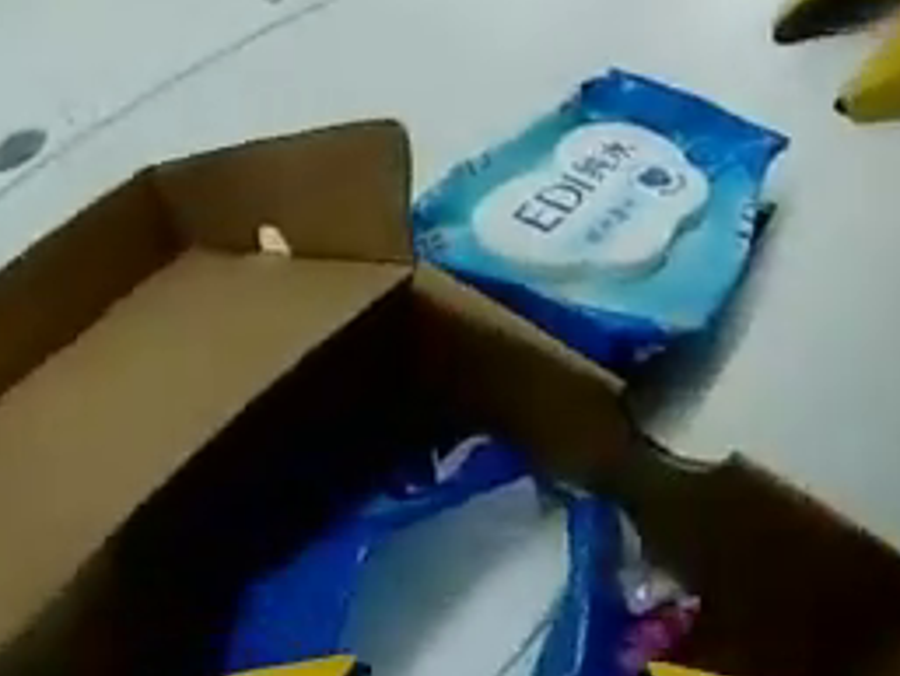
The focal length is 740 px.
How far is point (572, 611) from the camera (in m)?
0.16
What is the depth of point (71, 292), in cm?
25.0
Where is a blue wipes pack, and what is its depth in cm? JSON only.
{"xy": [604, 222], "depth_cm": 27.6}
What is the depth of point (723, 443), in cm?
26.0
